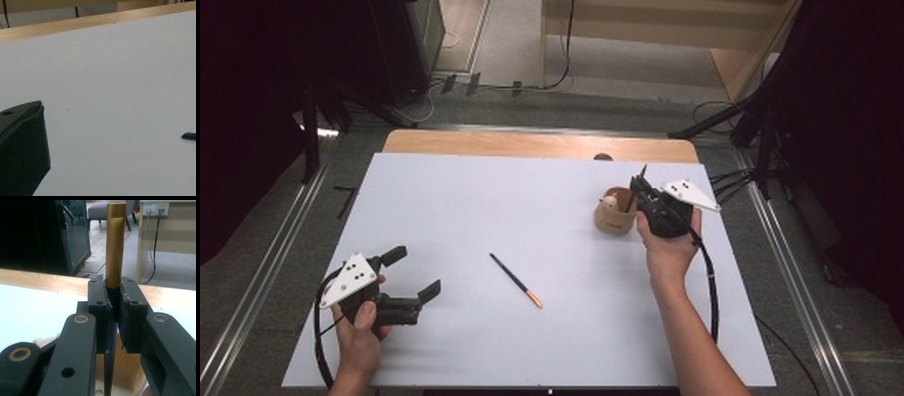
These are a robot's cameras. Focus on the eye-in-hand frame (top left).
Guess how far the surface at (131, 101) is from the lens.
28.4 cm.
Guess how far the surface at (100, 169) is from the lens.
21.2 cm.
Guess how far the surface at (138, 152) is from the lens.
22.6 cm.
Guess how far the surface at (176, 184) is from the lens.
19.7 cm.
